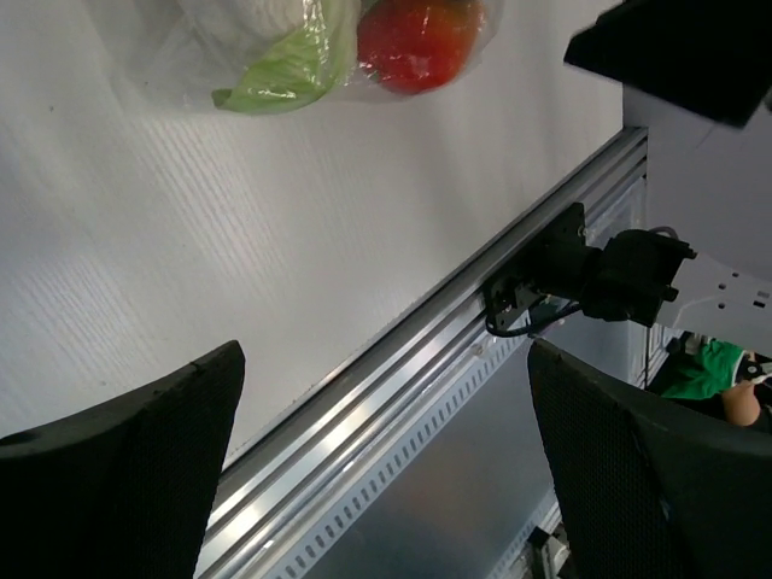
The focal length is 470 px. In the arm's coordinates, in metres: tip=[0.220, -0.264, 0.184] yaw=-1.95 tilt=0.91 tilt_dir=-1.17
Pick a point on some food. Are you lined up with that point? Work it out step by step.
Food: pixel (416, 42)
Spot straight below the gripper: (182, 260)
Offset right in the picture ≈ 0.114 m
Offset up in the picture ≈ 0.117 m
Picture right, in the arm's axes = (cos(yaw), sin(yaw)) = (cos(-1.95), sin(-1.95)) = (-0.370, -0.929)
Picture up, in the arm's axes = (-sin(yaw), cos(yaw)) = (0.929, -0.370)
Move = offset right × picture right + offset up × picture up = 0.114 × (-0.370, -0.929) + 0.117 × (0.929, -0.370) = (0.067, -0.149) m
New position = tip + move = (0.220, -0.264) + (0.067, -0.149) = (0.287, -0.413) m
Length of the move = √(0.067² + (-0.149)²) = 0.163 m
Lined up (within 0.02 m)? 0.163 ≥ 0.02, so no
